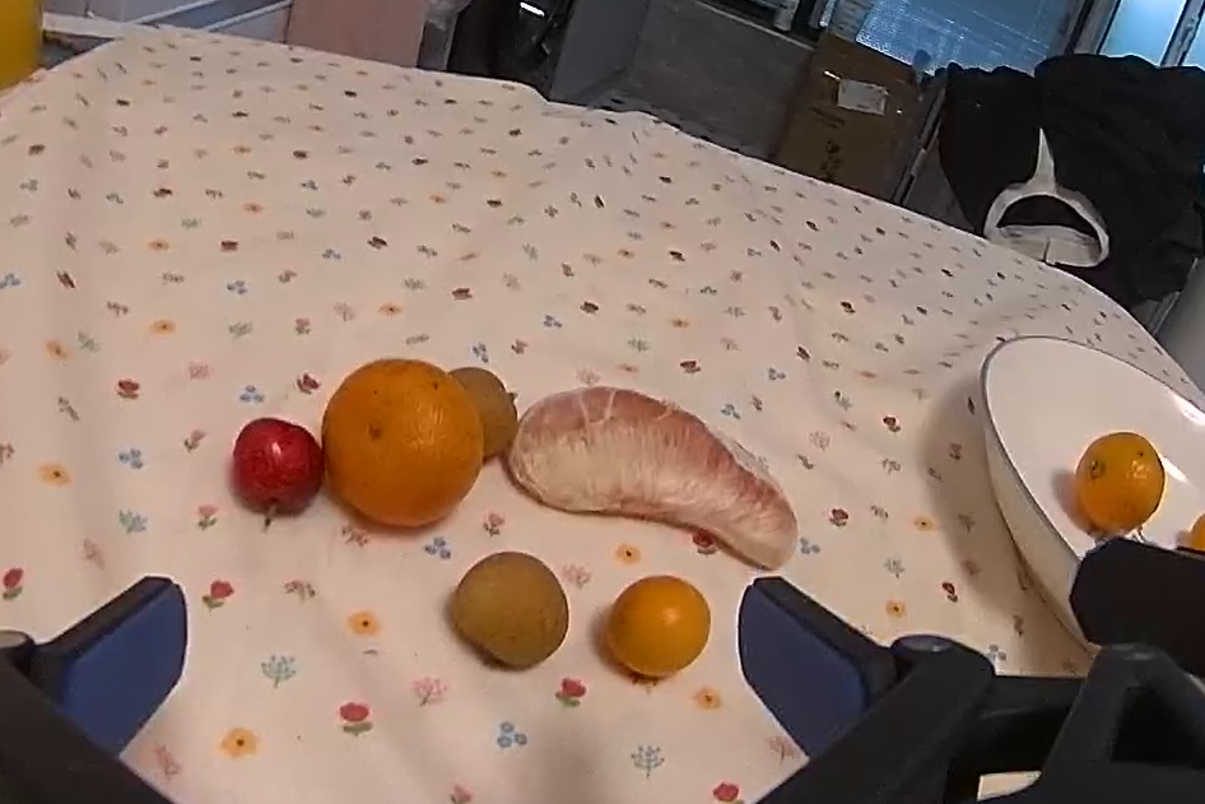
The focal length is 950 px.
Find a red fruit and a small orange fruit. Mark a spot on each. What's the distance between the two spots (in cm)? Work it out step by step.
Red fruit: at (274, 465), depth ≈ 23.2 cm
Small orange fruit: at (401, 430), depth ≈ 23.3 cm
Offset across the image ≈ 3.3 cm
Depth offset = 23.3 - 23.2 = 0.1 cm
Distance = √(offset across the image² + depth offset²) = √(3.3² + 0.1²) = 3.3 cm
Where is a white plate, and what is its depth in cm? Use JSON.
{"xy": [1052, 395], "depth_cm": 34.9}
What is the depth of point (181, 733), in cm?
18.5
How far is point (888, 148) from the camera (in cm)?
227.8
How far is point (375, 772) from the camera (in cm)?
18.8
